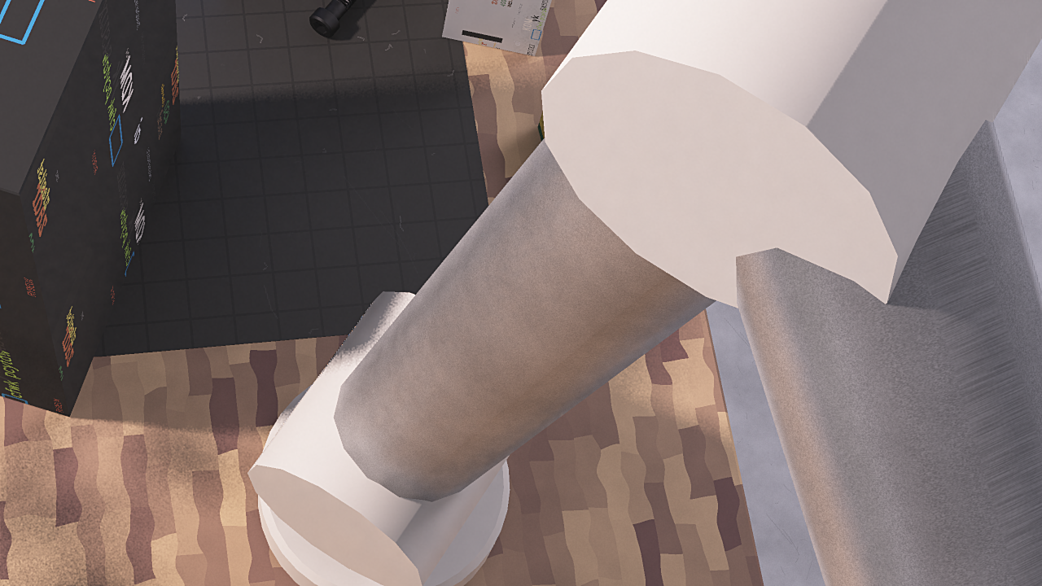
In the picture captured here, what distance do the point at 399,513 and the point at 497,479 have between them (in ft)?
0.467

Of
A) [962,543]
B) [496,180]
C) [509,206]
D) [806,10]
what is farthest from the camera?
[496,180]

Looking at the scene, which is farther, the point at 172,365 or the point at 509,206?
the point at 172,365

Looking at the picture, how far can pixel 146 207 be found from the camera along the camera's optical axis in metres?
1.115

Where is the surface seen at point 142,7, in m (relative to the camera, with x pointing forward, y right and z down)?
(0.940, -0.189, -0.143)

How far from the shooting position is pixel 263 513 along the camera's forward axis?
1044mm

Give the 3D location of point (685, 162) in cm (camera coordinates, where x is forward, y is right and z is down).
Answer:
(49.8, 4.3, -3.5)

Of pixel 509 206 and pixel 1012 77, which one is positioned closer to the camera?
pixel 1012 77

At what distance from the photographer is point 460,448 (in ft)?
2.728

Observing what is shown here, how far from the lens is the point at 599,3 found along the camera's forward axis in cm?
124.2

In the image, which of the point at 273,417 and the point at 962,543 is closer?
the point at 962,543

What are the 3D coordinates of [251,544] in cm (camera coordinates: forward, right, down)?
(106.8, -15.3, 14.3)

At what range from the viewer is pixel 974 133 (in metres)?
0.501

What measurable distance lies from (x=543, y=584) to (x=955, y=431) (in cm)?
60.3

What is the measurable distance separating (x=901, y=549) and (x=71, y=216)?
53.3cm

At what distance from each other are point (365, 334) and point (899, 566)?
50.2 centimetres

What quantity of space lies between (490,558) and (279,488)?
167mm

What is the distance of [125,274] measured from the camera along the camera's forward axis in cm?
111.7

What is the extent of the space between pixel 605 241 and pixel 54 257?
40.6 centimetres

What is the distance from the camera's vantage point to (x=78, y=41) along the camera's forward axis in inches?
33.28

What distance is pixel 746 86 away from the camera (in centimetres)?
45.7

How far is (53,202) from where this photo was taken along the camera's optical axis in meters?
0.878

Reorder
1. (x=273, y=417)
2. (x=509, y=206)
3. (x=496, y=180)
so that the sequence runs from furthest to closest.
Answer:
(x=496, y=180) → (x=273, y=417) → (x=509, y=206)
